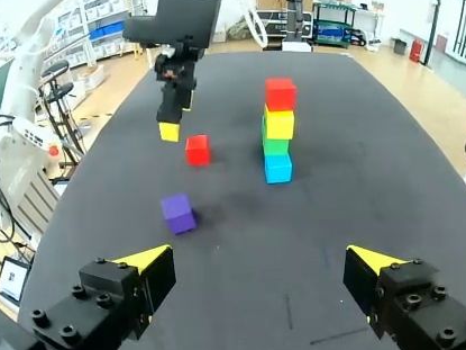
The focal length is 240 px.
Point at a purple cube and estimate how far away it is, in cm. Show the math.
Pixel: (176, 207)
Edges: (172, 195), (184, 231)
Size in the image = sqrt((184 - 172)**2 + (231 - 195)**2) = 38 px
True size ~ 4.1 cm
Depth = focal length * true size / size in the image = 240 * 4.1 / 38 = 25.9 cm
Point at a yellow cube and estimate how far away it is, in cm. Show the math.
Pixel: (281, 120)
Edges: (265, 123), (293, 123)
Size in the image = 293 - 265 = 28 px
True size ~ 3.2 cm
Depth = focal length * true size / size in the image = 240 * 3.2 / 28 = 27.4 cm
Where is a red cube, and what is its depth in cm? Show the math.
Pixel: (279, 87)
Edges: (265, 94), (295, 94)
Size in the image = 295 - 265 = 30 px
True size ~ 3.4 cm
Depth = focal length * true size / size in the image = 240 * 3.4 / 30 = 27.2 cm
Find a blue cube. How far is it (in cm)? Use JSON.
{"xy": [279, 165], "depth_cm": 29.3}
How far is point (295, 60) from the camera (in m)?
0.675
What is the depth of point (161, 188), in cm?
29.8
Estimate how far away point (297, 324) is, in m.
0.181
